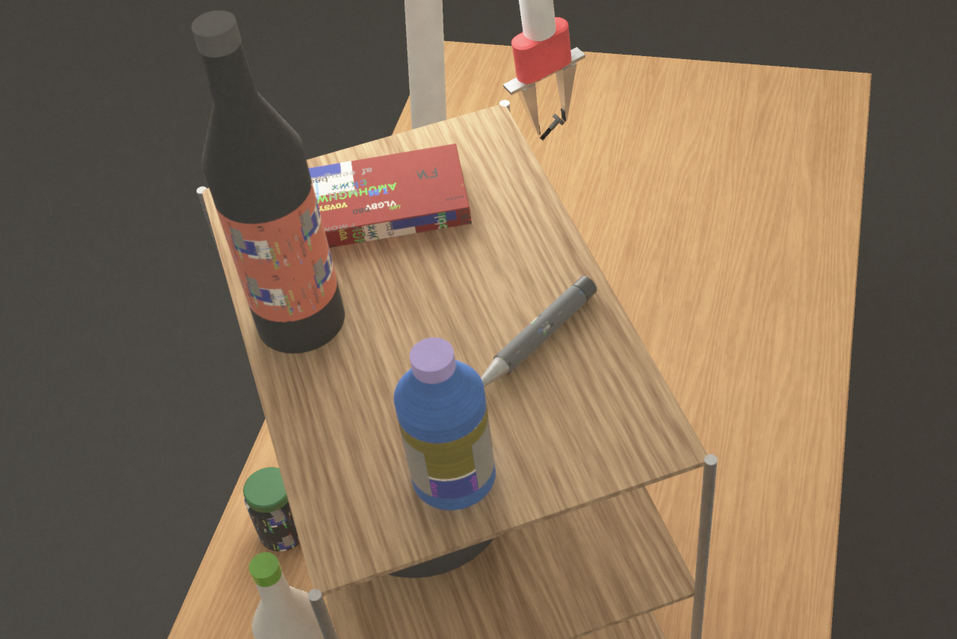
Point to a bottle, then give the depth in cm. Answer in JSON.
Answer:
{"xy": [265, 200], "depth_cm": 91.1}

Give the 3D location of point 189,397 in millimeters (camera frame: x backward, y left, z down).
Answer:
(-2828, 657, 178)

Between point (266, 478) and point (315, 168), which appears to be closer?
point (315, 168)

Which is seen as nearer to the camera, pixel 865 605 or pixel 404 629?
pixel 404 629

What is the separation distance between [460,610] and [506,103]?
49.2cm

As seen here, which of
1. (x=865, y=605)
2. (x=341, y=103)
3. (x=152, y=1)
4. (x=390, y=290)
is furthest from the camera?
(x=152, y=1)

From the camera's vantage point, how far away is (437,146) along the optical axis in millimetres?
1198

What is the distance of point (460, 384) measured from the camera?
848 mm

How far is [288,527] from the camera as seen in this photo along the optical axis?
5.142 feet

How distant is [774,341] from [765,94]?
55.6 centimetres

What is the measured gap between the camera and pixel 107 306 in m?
3.047

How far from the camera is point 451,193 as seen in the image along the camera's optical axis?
1.120 m

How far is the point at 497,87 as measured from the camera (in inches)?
86.85

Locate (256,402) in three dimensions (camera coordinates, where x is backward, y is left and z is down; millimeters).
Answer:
(-2800, 499, 188)

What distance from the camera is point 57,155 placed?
345.8cm

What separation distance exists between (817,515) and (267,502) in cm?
68.9

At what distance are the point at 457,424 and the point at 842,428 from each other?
95.0 centimetres

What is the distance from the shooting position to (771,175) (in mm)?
1991
